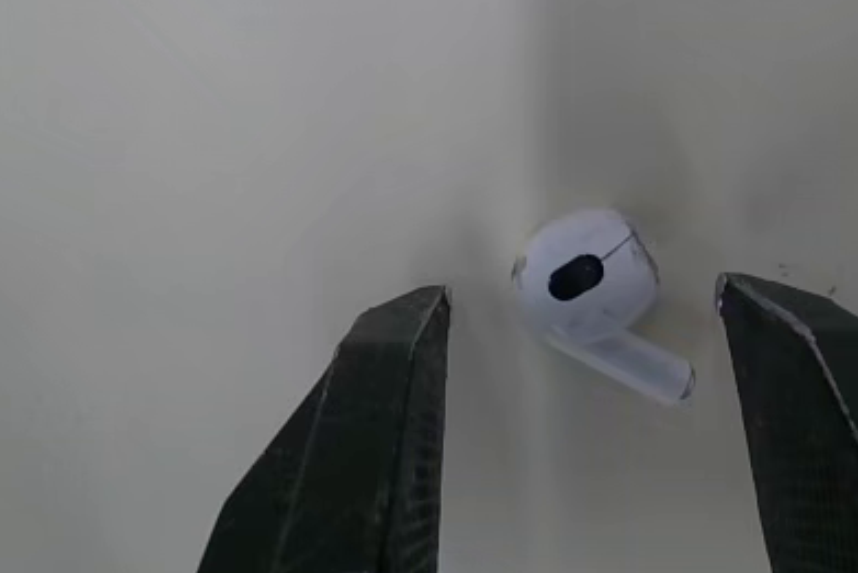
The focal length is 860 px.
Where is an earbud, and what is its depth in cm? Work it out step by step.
Location: (586, 275)
Edges: (563, 219), (623, 382)
Size in pixels = sqrt((623 - 563)^2 + (382 - 219)^2) = 174 px
Actual size ≈ 2.1 cm
Distance = focal length * actual size / size in pixels = 860 * 2.1 / 174 = 10.4 cm
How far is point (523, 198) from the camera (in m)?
0.10
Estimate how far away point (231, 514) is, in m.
0.06
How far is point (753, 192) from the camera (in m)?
0.10
